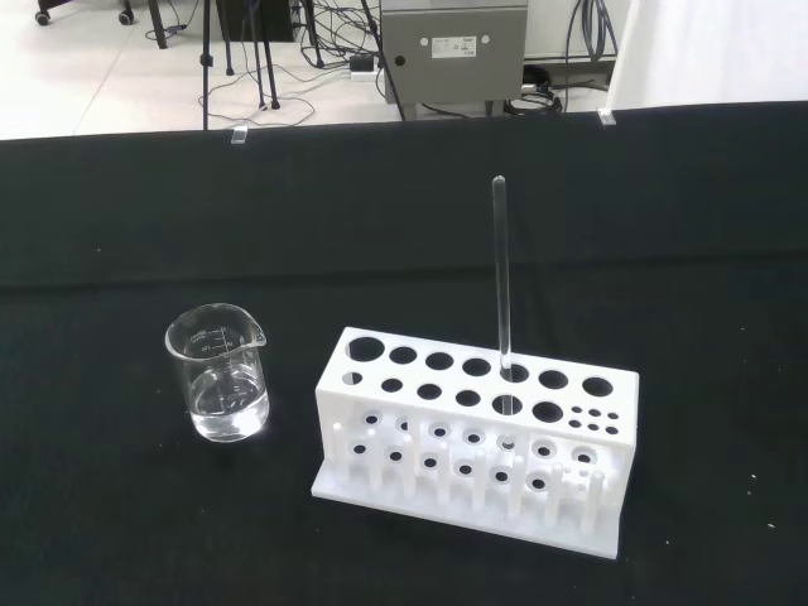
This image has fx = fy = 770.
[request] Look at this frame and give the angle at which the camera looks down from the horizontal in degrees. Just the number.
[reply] 41
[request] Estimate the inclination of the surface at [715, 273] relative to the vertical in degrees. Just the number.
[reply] 90
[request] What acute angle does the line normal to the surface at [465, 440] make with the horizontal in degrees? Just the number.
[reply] 8
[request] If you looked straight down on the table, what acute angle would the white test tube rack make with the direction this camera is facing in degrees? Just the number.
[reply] 75
